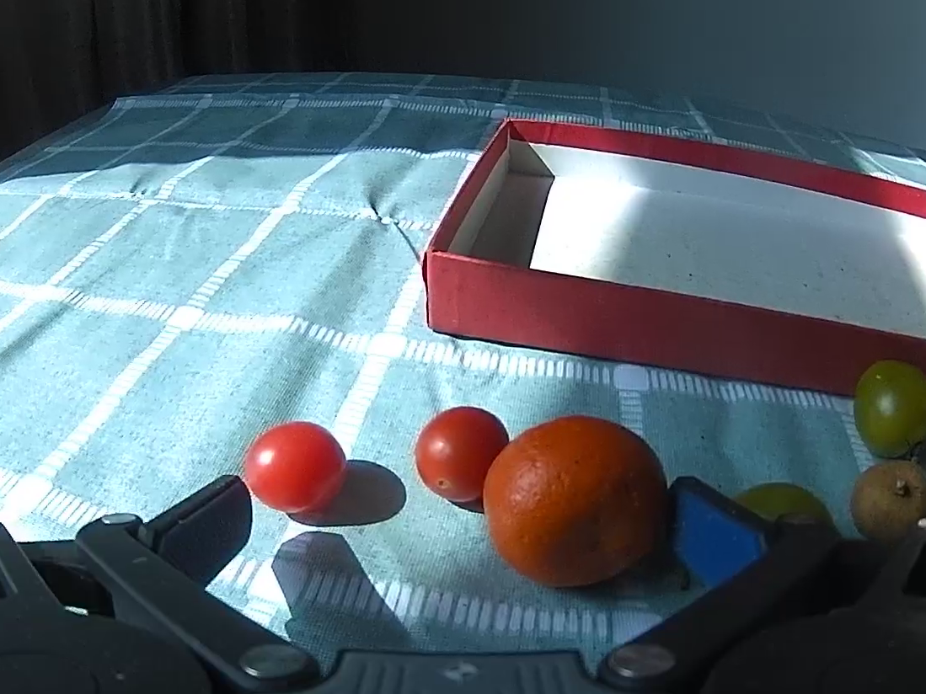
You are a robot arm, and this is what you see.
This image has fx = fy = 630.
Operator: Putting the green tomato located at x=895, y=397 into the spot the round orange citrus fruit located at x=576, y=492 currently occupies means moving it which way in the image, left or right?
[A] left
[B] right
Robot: [A] left
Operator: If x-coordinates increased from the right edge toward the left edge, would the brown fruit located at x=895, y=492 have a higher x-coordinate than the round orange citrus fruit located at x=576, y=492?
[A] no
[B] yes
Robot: [A] no
